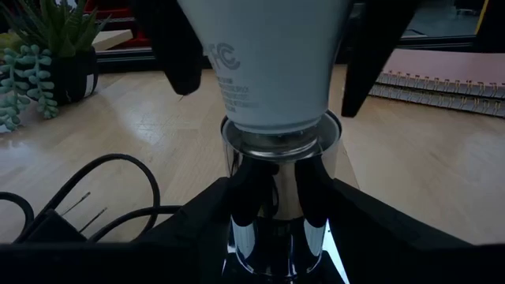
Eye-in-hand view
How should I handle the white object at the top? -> Gently, without squeezing hard.
distance left right from fingers to the lightbulb at 264,66? -> Left 7 mm.
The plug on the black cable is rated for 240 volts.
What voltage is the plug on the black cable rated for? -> 240 volts
How far off is the socket cup at 280,185 from the hand's fingertips? -> 24 mm.
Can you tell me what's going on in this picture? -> A black gripper holds a white, bulb-like object over a shiny metal cup on a wooden table, with a black plug and cable, plants and spiral notebooks around it.
